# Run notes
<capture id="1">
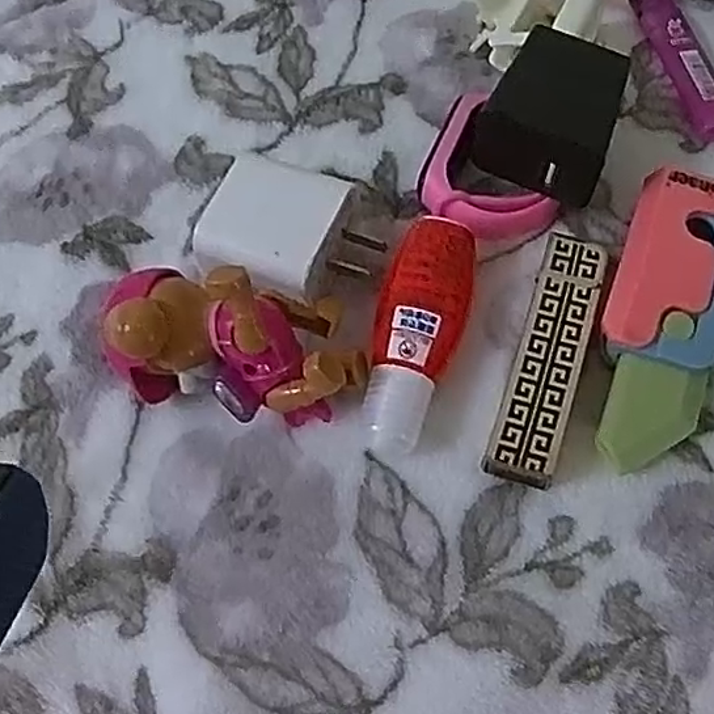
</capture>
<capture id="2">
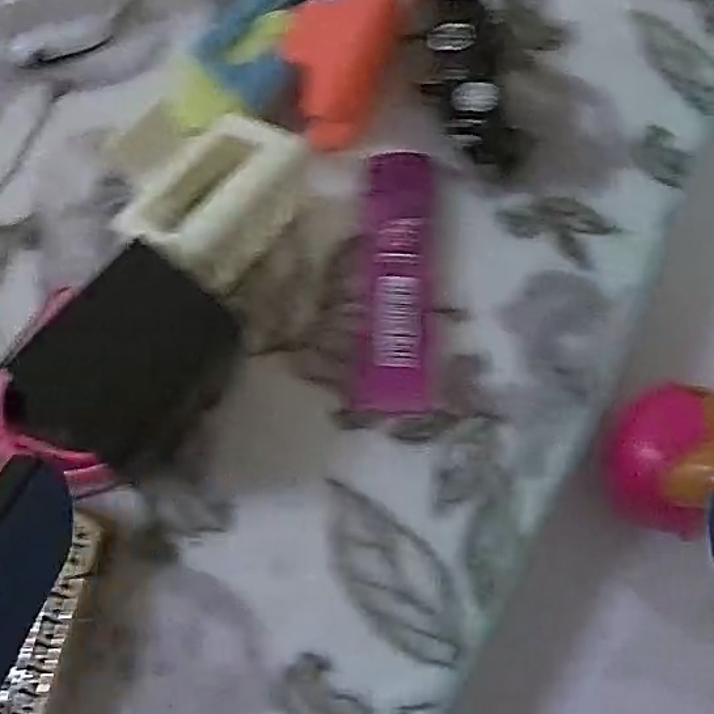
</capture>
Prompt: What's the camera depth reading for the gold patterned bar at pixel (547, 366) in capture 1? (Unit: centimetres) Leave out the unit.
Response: 23.7

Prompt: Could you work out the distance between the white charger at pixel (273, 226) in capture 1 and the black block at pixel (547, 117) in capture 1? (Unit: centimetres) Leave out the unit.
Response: 9.4

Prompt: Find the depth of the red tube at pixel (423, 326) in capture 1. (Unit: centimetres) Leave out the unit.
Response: 24.2

